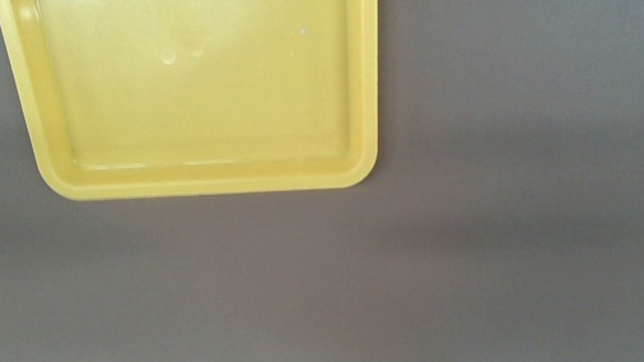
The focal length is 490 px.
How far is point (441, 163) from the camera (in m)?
0.505
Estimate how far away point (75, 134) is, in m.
0.499
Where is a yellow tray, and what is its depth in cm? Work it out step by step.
Pixel: (365, 70)
Opposite edges: (9, 58), (377, 58)
Apparent span = 377 - 9 = 368 px
Physical span: about 33.5 cm
Depth = focal length * physical span / apparent span = 490 * 33.5 / 368 = 44.6 cm
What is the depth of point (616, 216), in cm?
52.4
